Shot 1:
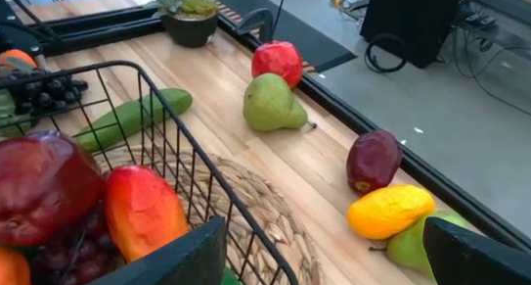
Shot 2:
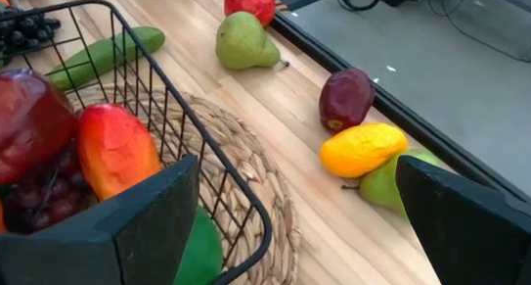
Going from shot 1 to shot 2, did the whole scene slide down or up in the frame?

Up

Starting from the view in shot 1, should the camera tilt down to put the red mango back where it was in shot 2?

Yes

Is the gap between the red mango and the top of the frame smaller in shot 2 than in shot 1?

Yes

